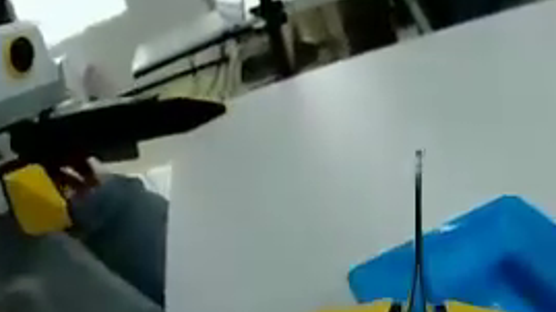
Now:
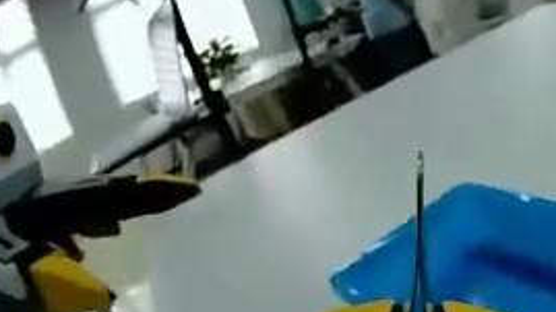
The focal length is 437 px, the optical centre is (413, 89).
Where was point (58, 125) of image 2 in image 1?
[114, 0]
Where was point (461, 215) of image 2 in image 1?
[498, 227]
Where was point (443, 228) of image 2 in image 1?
[474, 237]
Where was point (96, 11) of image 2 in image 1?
out of view
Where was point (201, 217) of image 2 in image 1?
[234, 138]
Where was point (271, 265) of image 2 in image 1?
[293, 215]
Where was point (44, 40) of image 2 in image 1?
out of view
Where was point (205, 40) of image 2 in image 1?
out of view
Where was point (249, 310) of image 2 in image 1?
[261, 262]
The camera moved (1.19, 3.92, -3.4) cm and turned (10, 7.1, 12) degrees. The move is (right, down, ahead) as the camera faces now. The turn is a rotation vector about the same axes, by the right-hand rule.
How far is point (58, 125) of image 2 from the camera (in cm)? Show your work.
Match in image 1: (114, 0)
Lens distortion: too large to triangulate
Estimated depth ~ 318.4 cm
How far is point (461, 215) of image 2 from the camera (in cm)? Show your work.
Match in image 1: (498, 227)
Lens distortion: too large to triangulate
Estimated depth ~ 30.2 cm
